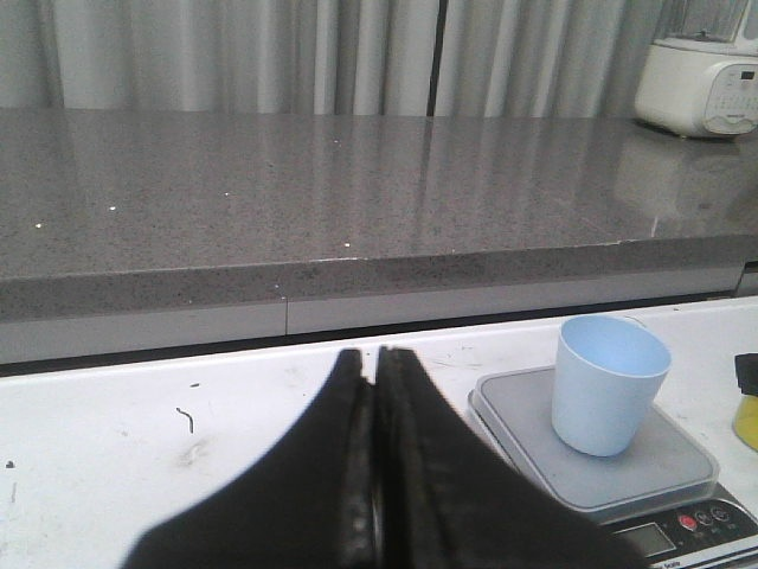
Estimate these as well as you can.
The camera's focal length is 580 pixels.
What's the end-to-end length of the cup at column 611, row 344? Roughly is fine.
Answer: Looks like 103 mm.
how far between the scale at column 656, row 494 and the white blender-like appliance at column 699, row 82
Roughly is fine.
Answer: Looks like 975 mm.
